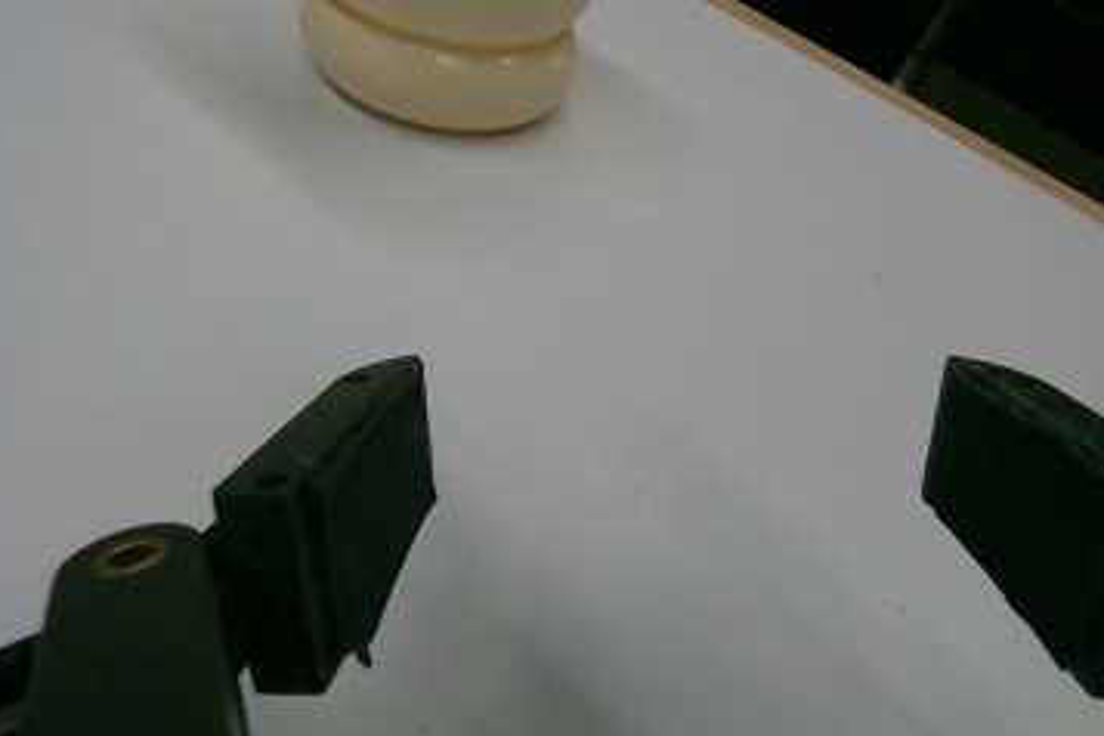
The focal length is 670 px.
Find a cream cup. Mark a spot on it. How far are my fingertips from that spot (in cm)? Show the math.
Where the fingertips would meet: pixel (672, 422), depth ≈ 11.2 cm
Cream cup: pixel (443, 54), depth ≈ 22.1 cm
Ahead = object depth − fingertip depth = 22.1 − 11.2 = 10.9 cm
Right of the fingertips ≈ -6.7 cm
Down from the fingertips ≈ -11.4 cm
Straight-line distance = √(ahead² + right² + down²) = √(10.9² + (-6.7)² + (-11.4)²) = 17.1 cm
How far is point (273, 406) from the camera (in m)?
0.159
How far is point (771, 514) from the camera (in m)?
0.177
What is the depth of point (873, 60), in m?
1.767
